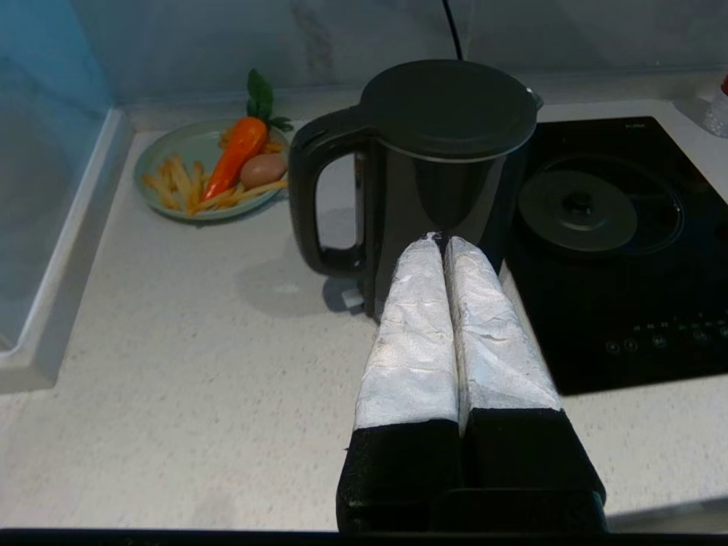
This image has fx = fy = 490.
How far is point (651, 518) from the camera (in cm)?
40.6
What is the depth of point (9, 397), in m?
0.438
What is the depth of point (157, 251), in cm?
56.1
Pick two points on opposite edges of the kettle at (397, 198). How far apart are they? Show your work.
Real size ≈ 24.2 cm
Edge pixels: (369, 314), (432, 60)
Size in the image = sqrt((432 - 369)^2 + (314 - 60)^2) = 262 px
